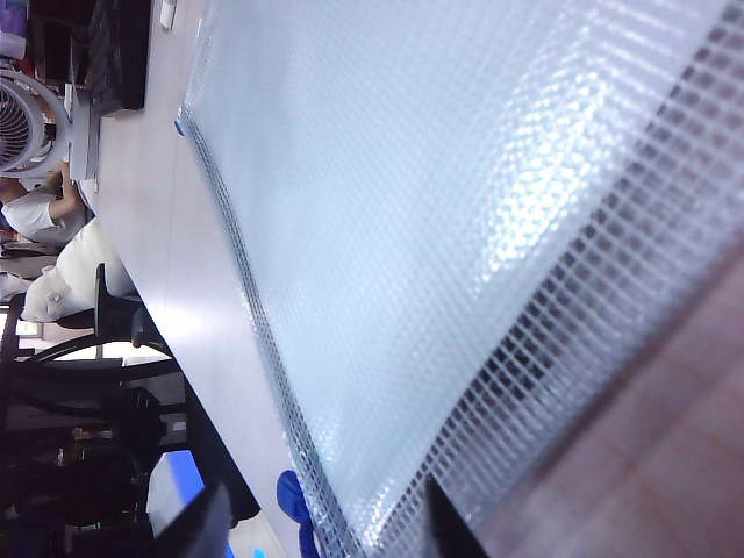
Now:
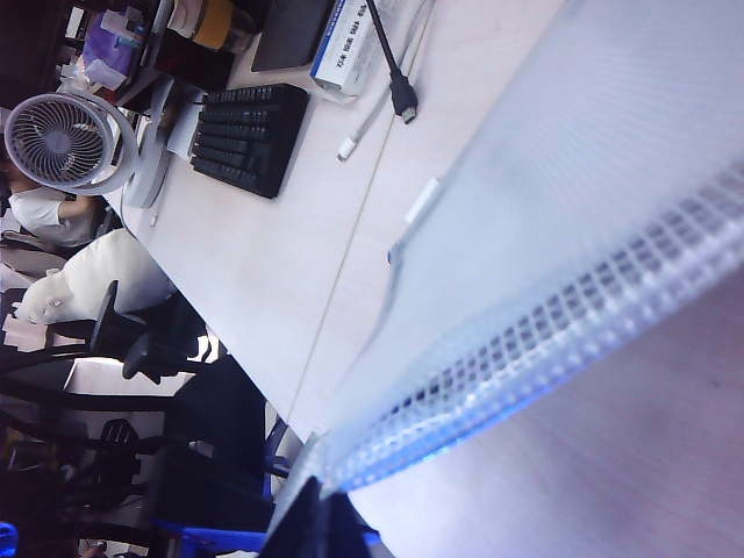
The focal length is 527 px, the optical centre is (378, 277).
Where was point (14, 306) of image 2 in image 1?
[21, 310]
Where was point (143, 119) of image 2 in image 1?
[67, 86]
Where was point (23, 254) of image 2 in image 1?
[28, 261]
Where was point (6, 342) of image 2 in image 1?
[21, 346]
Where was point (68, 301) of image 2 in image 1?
[66, 294]
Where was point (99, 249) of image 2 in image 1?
[84, 238]
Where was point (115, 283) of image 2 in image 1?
[102, 265]
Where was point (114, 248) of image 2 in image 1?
[97, 234]
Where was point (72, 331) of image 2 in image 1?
[80, 323]
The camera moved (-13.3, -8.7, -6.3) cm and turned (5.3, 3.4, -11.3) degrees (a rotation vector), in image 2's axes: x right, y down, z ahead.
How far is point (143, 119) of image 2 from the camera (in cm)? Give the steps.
In image 1: (67, 86)
Lens distortion: small
Corrected for the turn = (67, 86) rotated by (-5.3, -3.4, 11.3) degrees = (75, 74)
Shift in x = 75 - 143 = -68 px
Pixels from centre = 75 - 378 = -303 px
Depth = (focal length * move right - pixels from centre * move ahead) / shift = (527 * (-13.3) - (-303) * (-6.3)) / (-68) = (-7009.1 - 1908.9) / (-68) = -8918 / (-68) = 131.1 cm
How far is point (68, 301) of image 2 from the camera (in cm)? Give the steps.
In image 1: (66, 294)
Lens distortion: small
Corrected for the turn = (66, 294) rotated by (-5.3, -3.4, 11.3) degrees = (20, 277)
Shift in x = 20 - 68 = -48 px
Pixels from centre = 20 - 378 = -358 px
Depth = (focal length * move right - pixels from centre * move ahead) / shift = (527 * (-13.3) - (-358) * (-6.3)) / (-48) = (-7009.1 - 2255.4) / (-48) = -9264.5 / (-48) = 193.0 cm
